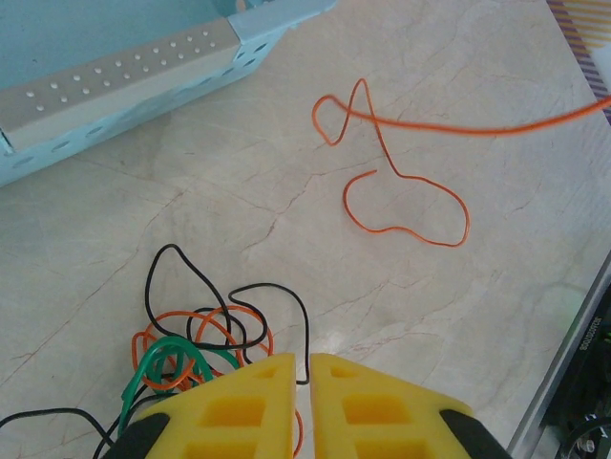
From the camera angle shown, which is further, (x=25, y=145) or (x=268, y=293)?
(x=268, y=293)

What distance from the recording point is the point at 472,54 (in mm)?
338

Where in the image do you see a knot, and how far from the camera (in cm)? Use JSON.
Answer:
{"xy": [192, 355], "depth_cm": 16.5}

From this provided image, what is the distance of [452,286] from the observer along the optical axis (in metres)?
0.28

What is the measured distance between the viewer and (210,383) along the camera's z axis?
73mm

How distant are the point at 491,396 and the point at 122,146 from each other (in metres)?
0.30

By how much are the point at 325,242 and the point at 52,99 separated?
0.16m

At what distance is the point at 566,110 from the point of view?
0.40 m

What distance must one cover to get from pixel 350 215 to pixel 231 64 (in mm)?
116

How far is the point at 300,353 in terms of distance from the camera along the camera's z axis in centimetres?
21.2

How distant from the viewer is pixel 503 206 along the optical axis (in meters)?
0.32

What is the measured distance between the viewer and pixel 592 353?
1.085 ft

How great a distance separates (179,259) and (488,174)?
264 mm

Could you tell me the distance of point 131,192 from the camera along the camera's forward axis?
0.608 feet

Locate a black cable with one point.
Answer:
(306,330)

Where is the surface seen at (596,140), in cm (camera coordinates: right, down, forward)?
(33.5, -10.3, 42.0)

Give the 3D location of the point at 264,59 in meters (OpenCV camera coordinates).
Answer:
(-0.022, -0.107, 0.234)

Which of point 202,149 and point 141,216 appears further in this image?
point 202,149

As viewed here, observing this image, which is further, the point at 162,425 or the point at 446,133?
the point at 446,133
